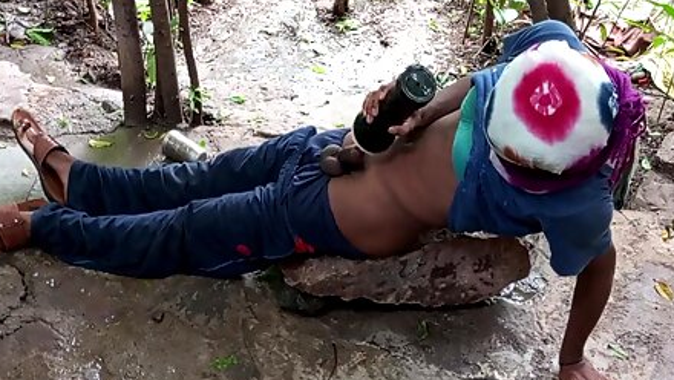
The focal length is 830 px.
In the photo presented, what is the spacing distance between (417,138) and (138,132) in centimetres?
120

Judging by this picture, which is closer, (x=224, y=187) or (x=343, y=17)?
(x=224, y=187)

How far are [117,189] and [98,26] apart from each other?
1528mm

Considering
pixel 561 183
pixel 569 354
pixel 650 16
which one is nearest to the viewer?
pixel 561 183

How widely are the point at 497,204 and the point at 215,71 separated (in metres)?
2.30

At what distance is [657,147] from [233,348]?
6.01 ft

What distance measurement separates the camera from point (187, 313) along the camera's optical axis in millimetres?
2122

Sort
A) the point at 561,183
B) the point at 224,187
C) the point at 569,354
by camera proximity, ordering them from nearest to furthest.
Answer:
the point at 561,183 < the point at 569,354 < the point at 224,187

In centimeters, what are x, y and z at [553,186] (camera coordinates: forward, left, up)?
(166, -43, 1)

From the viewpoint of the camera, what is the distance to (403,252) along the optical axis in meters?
2.16

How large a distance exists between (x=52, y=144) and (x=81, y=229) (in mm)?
345

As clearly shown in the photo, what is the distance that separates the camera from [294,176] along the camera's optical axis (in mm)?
2188

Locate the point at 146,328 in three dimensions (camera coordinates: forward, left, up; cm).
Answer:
(207, 48, -35)

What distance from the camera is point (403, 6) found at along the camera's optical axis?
448 cm

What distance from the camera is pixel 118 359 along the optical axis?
1986 mm

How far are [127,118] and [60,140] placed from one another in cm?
24

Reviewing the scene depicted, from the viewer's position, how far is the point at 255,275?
226cm

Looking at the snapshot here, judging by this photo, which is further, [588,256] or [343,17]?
[343,17]

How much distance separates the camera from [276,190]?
7.19 feet

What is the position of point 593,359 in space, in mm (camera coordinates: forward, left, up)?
(2088, -650, -428)

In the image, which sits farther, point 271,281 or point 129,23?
point 129,23

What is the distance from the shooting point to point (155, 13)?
269cm

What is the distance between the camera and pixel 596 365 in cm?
208
